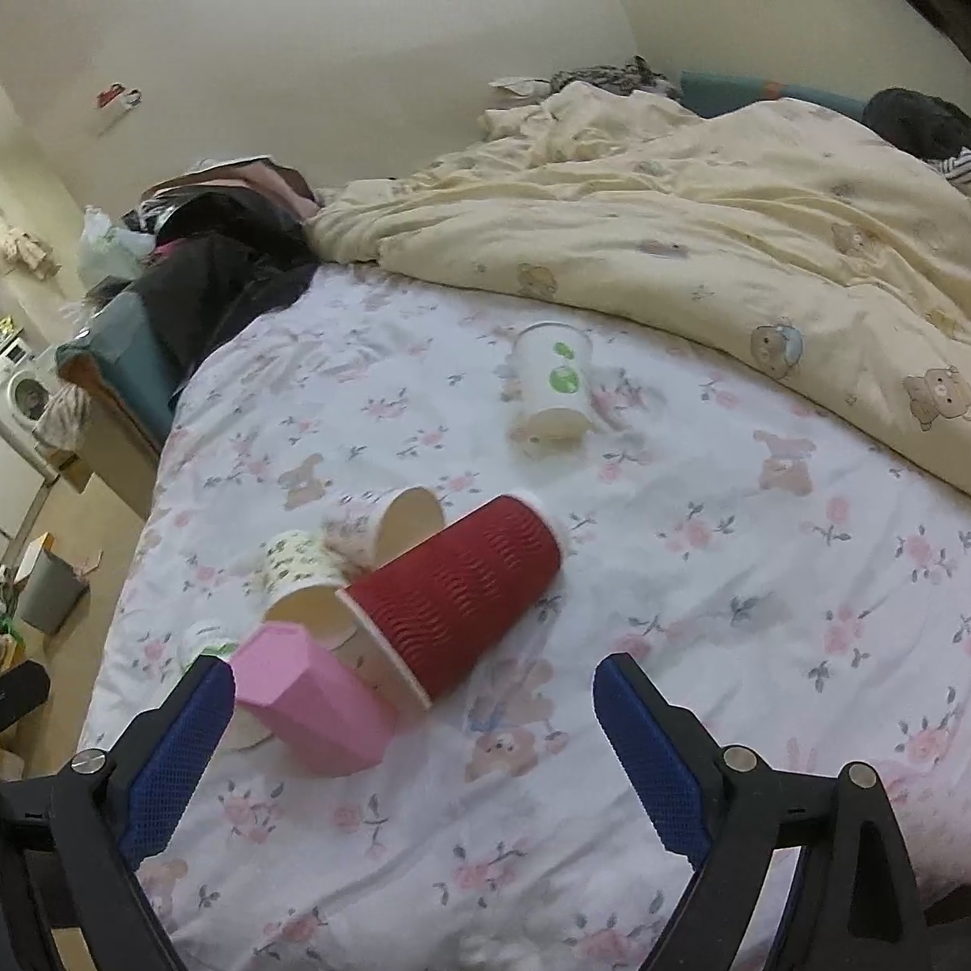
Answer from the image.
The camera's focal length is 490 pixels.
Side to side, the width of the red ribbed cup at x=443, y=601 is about 0.07 meters.
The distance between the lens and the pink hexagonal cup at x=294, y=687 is 0.22 meters.
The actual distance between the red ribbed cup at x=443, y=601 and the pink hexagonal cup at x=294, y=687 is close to 0.09 meters.
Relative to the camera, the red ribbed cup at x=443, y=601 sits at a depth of 0.25 meters.
